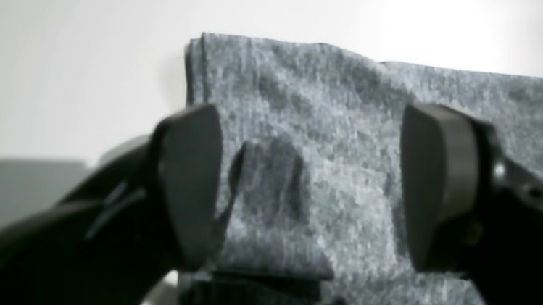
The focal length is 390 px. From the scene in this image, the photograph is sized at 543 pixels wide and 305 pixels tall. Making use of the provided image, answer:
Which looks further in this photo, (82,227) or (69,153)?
(69,153)

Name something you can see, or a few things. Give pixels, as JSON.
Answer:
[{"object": "cloth", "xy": [502, 134]}]

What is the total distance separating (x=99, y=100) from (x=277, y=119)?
8.1cm

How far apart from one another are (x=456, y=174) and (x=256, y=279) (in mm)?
116

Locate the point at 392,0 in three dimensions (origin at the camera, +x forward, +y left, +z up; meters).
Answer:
(0.239, -0.076, 0.095)

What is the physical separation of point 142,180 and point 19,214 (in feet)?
0.37

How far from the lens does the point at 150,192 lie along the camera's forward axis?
8.3cm

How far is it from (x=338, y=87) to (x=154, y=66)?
0.304 feet

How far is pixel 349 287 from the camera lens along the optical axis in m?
0.18

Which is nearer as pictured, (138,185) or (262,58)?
(138,185)

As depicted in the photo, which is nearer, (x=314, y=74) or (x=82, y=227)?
(x=82, y=227)

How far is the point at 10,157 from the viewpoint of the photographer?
0.17 m

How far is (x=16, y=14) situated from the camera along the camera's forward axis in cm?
19.3

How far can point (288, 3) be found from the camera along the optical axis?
0.22 metres

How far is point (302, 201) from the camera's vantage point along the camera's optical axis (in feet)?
0.60

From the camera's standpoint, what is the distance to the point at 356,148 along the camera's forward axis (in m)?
0.20

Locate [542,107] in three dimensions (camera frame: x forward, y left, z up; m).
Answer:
(0.232, -0.173, 0.029)

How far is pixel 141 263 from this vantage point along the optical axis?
86 millimetres
